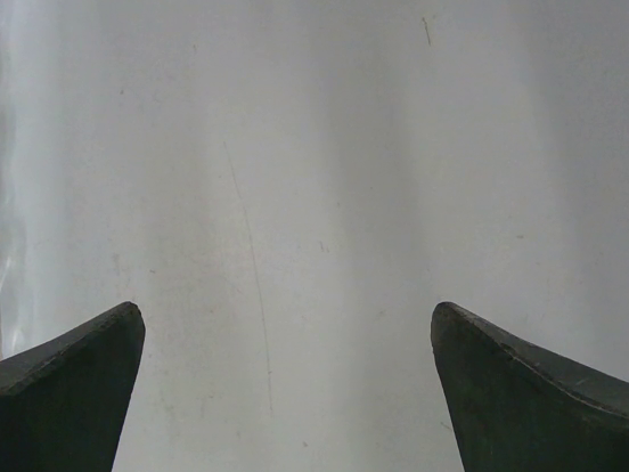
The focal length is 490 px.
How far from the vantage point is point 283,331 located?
16.53 inches

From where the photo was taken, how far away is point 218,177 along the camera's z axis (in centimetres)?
47.0

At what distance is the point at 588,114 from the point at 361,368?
243 mm

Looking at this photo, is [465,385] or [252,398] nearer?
[465,385]

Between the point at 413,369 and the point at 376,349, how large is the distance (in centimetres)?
3.2

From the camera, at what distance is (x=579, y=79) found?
351 millimetres

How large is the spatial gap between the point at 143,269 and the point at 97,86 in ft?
0.763

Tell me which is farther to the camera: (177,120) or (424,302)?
(177,120)

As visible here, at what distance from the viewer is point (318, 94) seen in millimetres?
436

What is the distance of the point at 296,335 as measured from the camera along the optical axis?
1.358 ft

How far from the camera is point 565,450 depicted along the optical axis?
7.7 cm

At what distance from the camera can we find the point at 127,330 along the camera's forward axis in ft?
0.431

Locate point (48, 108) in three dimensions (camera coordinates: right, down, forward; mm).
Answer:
(-331, -158, 594)

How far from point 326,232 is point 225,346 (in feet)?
0.463

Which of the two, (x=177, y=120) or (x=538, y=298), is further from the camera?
(x=177, y=120)

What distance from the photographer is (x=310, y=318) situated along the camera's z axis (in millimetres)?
411

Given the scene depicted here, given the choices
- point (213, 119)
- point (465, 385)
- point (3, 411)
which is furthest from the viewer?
point (213, 119)

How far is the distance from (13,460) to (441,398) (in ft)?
1.071

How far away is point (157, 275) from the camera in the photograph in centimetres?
48.6

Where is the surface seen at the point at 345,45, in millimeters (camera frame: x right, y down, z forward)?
(26, -165, 431)

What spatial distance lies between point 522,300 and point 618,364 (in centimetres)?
6.8

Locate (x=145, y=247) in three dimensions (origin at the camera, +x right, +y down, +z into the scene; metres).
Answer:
(-0.175, 0.012, 0.497)

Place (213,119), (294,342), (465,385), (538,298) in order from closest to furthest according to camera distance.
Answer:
(465,385) < (538,298) < (294,342) < (213,119)
